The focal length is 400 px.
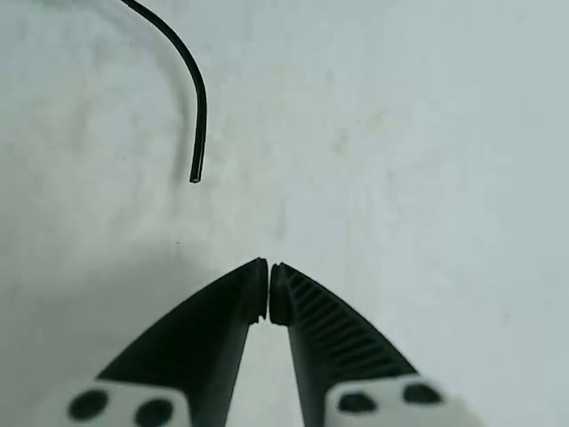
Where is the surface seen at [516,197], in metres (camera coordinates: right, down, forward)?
(0.130, -0.006, 0.222)

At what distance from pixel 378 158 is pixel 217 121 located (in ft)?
0.283

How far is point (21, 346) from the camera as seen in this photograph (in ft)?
0.523

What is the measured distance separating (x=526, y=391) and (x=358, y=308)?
8.6cm

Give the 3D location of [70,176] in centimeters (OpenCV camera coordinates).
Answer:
(-9.5, -1.4, 18.5)

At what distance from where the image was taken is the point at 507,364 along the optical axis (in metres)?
0.188

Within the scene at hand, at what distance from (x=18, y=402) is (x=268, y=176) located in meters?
0.138

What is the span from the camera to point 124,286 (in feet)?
0.566

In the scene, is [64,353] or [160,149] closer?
[64,353]

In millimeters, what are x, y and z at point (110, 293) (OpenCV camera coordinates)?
(-71, 36, 171)

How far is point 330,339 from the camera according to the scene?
9.7 centimetres

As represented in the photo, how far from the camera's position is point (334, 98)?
0.222m

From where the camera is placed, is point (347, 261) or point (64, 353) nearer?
point (64, 353)

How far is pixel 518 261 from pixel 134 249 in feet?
0.621

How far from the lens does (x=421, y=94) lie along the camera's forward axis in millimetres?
233

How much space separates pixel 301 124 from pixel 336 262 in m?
0.075

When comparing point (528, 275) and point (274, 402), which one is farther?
point (528, 275)

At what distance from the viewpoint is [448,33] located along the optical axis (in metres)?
0.251

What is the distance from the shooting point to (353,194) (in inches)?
8.04

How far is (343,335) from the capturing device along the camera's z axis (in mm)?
98
